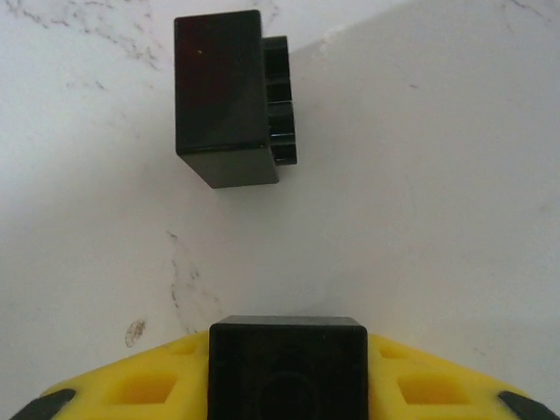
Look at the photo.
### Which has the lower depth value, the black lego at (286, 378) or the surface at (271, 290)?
The closer one is the black lego at (286, 378).

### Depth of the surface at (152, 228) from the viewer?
Approximately 10.7 cm.

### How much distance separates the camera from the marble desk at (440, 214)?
Roughly 10.1 cm from the viewpoint.

